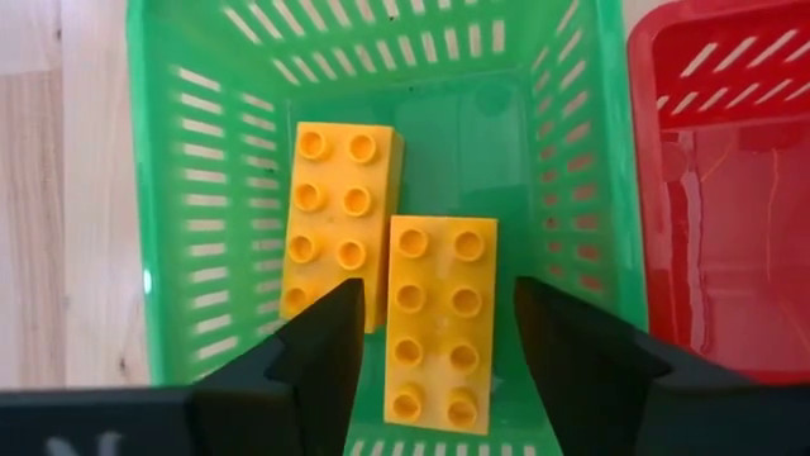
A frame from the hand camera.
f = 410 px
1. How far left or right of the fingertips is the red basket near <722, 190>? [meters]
0.087 metres right
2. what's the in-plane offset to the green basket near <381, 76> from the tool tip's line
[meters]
0.018 metres left; 0.054 metres up
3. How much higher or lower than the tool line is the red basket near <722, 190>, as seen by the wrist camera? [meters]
0.022 metres up
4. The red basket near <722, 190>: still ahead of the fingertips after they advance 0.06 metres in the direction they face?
no
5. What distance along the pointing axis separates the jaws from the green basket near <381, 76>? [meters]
0.051 metres
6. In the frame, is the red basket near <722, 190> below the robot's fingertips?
no
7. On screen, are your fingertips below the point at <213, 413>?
no
